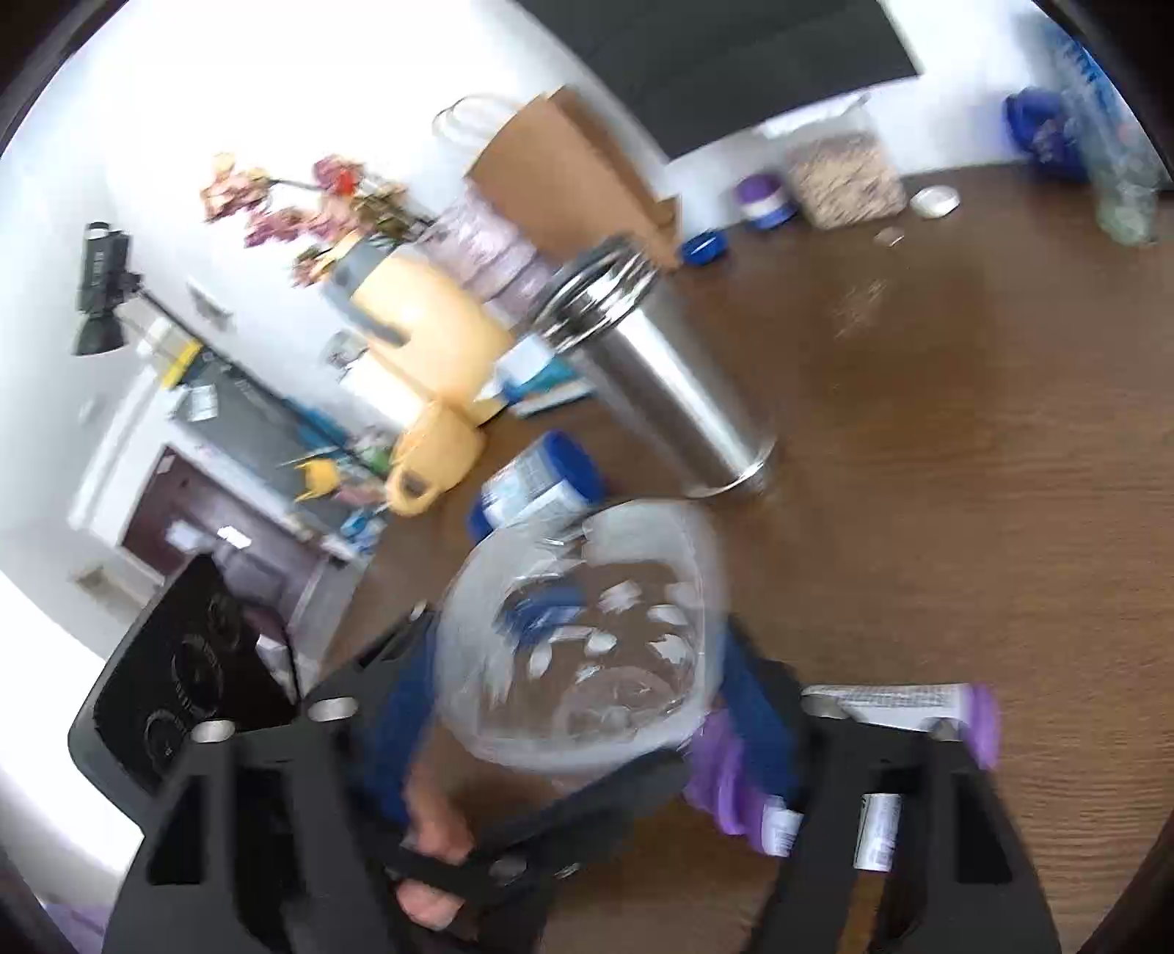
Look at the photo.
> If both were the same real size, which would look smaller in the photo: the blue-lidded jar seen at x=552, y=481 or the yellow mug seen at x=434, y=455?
the yellow mug
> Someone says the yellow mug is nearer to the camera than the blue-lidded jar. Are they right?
no
